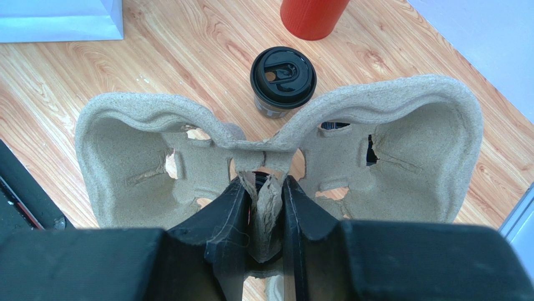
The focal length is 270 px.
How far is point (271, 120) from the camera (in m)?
0.45
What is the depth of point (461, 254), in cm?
3.2
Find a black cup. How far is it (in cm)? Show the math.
Pixel: (282, 71)
Opposite edges: (255, 94), (310, 61)
Size in the image = sqrt((310 - 255)^2 + (94 - 61)^2) = 64 px
Real size: about 8.5 cm
Distance = focal length * real size / size in the image = 270 * 8.5 / 64 = 35.9 cm
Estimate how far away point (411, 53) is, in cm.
51.0
